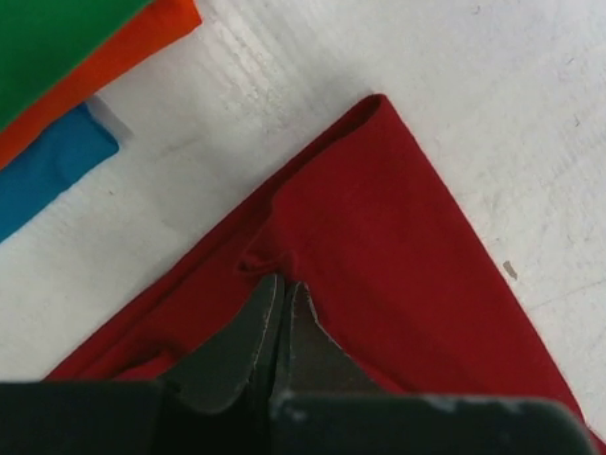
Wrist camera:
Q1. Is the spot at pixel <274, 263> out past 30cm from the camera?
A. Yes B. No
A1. B

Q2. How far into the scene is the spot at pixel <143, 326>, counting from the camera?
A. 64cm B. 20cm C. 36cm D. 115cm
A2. B

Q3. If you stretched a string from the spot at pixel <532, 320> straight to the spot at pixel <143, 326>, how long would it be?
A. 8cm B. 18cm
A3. B

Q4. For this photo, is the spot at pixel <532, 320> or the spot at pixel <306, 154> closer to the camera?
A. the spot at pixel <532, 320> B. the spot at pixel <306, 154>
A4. B

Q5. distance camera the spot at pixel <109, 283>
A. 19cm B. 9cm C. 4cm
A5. A

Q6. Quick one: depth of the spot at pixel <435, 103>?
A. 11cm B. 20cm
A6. B

